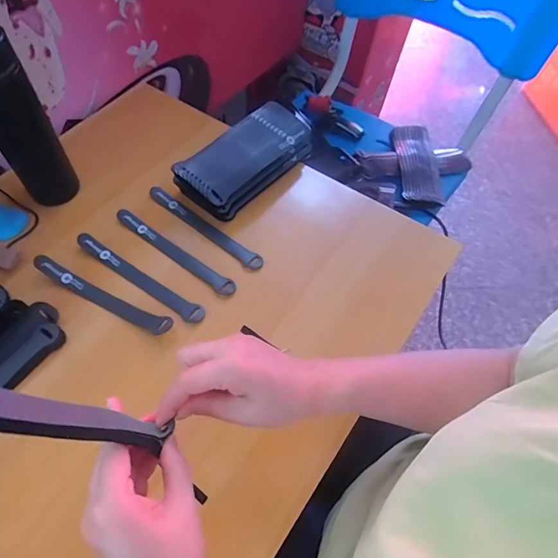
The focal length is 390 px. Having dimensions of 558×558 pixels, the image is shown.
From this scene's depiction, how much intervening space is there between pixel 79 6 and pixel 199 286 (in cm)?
51.0

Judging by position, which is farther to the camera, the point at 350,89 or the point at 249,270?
the point at 350,89

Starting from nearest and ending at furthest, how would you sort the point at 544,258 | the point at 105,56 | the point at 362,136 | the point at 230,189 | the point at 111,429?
the point at 111,429 < the point at 230,189 < the point at 105,56 < the point at 362,136 < the point at 544,258

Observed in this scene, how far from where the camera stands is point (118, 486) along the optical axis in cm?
22.7

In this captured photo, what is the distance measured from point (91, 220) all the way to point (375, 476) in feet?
1.574

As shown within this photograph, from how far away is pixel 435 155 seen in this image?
820 millimetres

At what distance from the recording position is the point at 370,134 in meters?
0.845

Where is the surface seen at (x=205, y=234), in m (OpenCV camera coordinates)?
(-0.104, -0.062, 0.531)

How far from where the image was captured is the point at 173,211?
0.549m

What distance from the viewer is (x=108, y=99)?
2.304 feet

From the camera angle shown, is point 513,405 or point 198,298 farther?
point 198,298

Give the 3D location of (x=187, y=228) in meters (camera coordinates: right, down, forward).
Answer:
(-0.132, -0.071, 0.537)

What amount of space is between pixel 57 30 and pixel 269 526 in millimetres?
751

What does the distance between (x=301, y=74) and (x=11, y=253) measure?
3.938 ft

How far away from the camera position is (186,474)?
25.8cm

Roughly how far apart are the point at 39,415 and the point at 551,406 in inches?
11.51

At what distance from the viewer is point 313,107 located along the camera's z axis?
86.6 cm

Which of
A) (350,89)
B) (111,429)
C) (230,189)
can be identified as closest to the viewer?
(111,429)

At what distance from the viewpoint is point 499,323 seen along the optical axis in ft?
3.974

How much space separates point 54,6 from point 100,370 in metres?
0.554

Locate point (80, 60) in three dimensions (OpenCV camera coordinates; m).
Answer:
(-0.338, -0.371, 0.635)

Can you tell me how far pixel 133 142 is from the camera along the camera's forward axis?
0.668 metres

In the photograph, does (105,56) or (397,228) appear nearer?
(397,228)
